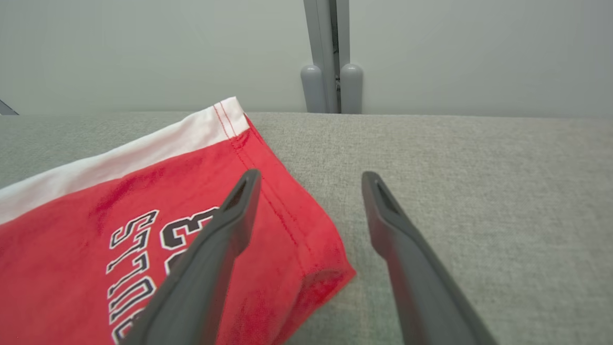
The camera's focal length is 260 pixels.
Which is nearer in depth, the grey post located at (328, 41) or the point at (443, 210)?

the point at (443, 210)

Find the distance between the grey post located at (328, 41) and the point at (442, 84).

0.202 meters

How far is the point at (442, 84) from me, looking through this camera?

0.412 meters

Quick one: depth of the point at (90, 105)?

0.613 meters

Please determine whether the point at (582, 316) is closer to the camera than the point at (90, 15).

yes

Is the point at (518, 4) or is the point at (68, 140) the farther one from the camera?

the point at (518, 4)

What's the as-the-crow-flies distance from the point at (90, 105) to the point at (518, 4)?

0.855 meters

